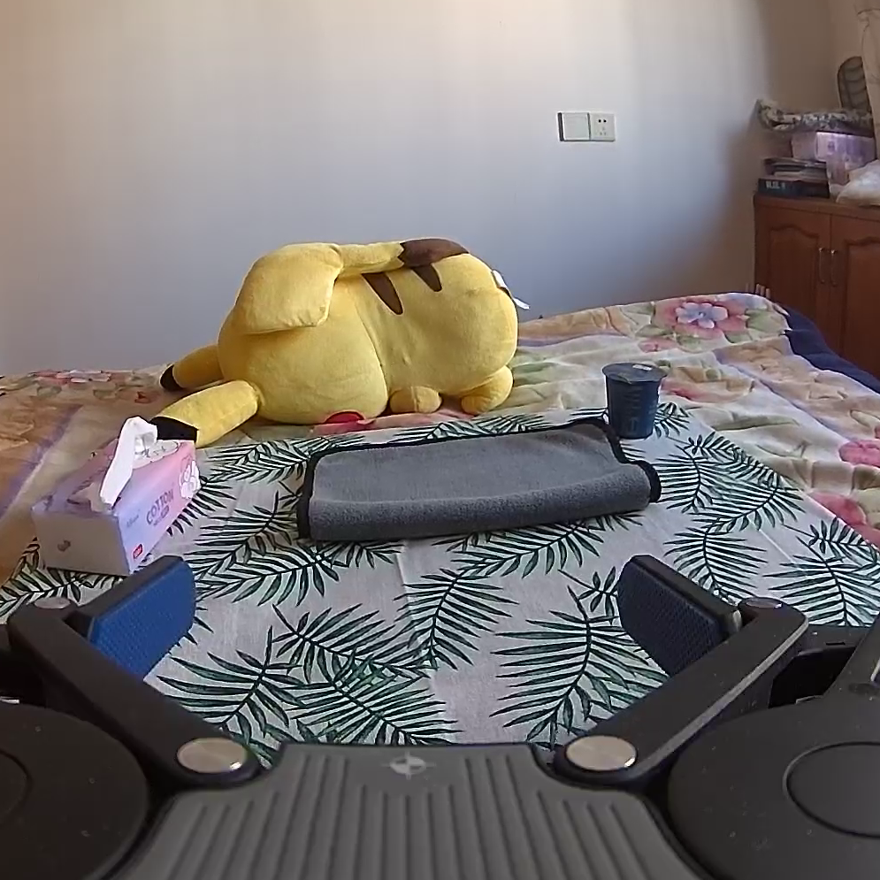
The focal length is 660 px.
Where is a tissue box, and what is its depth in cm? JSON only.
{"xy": [123, 503], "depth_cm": 45.8}
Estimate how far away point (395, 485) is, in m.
0.562
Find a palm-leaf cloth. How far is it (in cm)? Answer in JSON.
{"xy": [432, 620], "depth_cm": 39.8}
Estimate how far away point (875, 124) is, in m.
1.439
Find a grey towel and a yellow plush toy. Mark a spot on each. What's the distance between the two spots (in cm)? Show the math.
Grey towel: at (475, 482), depth: about 55.8 cm
Yellow plush toy: at (370, 346), depth: about 80.2 cm
Offset in the image plane: about 17.4 cm
Depth offset = 80.2 - 55.8 = 24.4 cm
Total distance = sqrt(offset in the image plane^2 + depth offset^2) = sqrt(17.4^2 + 24.4^2) = 30.0 cm
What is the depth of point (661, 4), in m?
1.600
